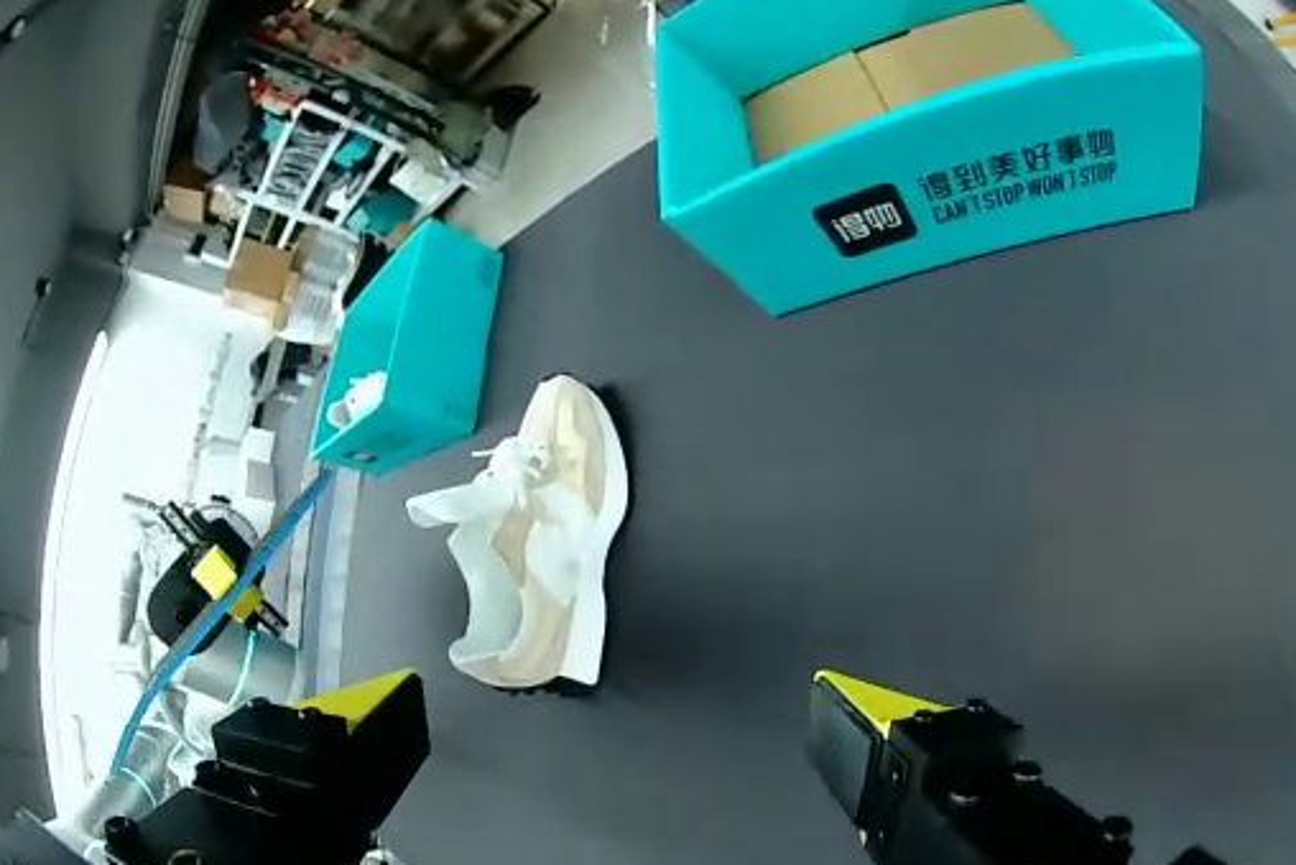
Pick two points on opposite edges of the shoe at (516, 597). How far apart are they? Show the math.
Actual size ≈ 21.1 cm
Endpoints: (516, 435), (516, 687)
Apparent size = 687 − 435 = 252 px
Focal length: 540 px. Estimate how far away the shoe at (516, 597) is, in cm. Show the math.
Depth = focal length × actual size / apparent size = 540 × 21.1 / 252 = 45.2 cm
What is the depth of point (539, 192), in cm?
245.0
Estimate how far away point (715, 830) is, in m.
0.334
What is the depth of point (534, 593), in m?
0.405
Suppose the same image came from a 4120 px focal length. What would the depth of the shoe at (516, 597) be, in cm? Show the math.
Depth = focal length × actual size / apparent size = 4120 × 21.1 / 252 = 345.0 cm
